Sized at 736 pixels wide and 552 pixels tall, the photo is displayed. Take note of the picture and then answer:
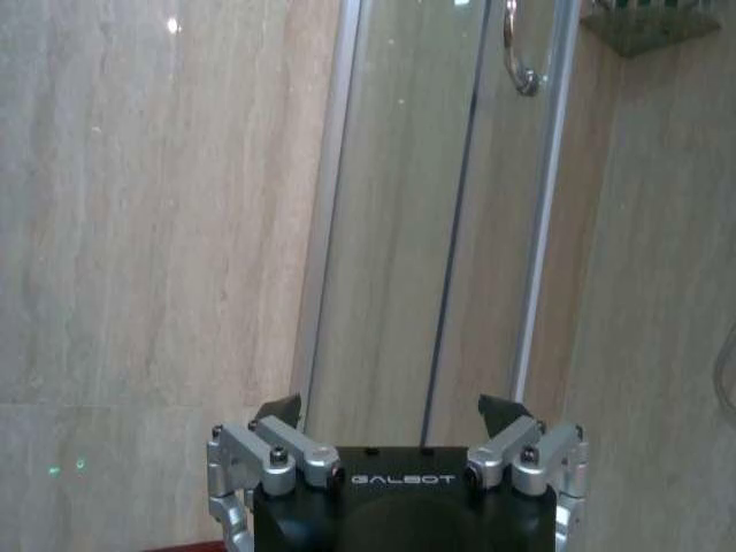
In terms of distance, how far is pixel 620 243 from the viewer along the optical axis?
1.064 metres

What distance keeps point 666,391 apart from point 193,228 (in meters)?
1.109

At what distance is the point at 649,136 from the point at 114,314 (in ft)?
4.254

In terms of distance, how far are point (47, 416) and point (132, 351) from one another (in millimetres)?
135

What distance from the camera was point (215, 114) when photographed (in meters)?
0.642

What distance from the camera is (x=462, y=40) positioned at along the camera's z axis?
0.432 meters

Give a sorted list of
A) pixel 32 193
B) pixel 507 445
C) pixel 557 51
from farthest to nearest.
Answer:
pixel 32 193
pixel 557 51
pixel 507 445

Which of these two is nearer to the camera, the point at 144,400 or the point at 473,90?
the point at 473,90

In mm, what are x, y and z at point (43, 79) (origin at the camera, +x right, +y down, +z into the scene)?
(-474, -216, 538)

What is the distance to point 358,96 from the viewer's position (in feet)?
2.344

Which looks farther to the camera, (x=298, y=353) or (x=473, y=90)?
(x=298, y=353)

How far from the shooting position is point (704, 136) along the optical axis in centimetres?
92.6

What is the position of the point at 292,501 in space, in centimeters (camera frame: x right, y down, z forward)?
(-2.7, 5.6, 12.5)

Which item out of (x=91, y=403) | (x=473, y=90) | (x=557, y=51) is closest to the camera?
(x=557, y=51)

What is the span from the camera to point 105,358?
1.996ft

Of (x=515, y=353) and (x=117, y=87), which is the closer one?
(x=515, y=353)

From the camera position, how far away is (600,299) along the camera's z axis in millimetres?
1088

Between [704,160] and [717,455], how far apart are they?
1.715 ft

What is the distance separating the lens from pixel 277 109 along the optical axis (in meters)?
0.688

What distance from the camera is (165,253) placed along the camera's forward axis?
63.0cm

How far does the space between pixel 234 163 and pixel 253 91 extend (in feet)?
0.337

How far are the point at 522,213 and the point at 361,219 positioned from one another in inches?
15.21

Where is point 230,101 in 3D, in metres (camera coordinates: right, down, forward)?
(-0.248, -0.233, 0.651)
